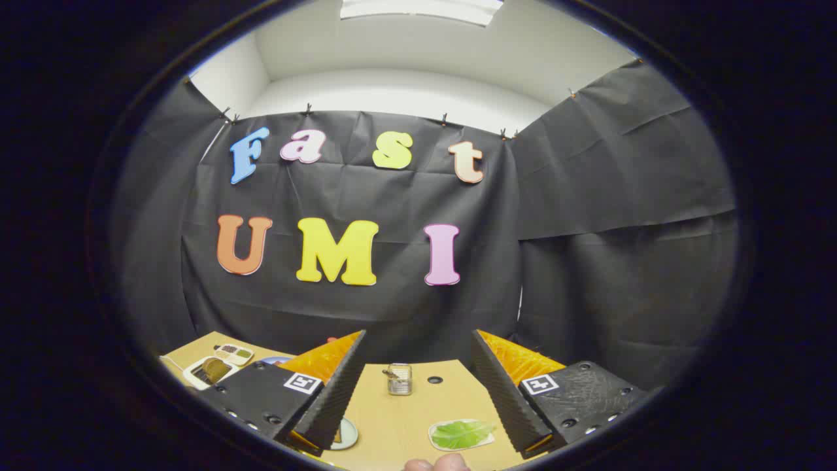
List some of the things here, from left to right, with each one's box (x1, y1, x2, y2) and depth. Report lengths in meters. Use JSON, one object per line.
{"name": "yellow letter M", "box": [296, 218, 379, 286], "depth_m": 0.859}
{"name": "yellow-green letter S", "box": [373, 131, 413, 169], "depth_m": 0.948}
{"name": "clear glass container", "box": [388, 363, 412, 395], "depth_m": 0.491}
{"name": "pink letter I", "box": [424, 224, 460, 286], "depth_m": 0.924}

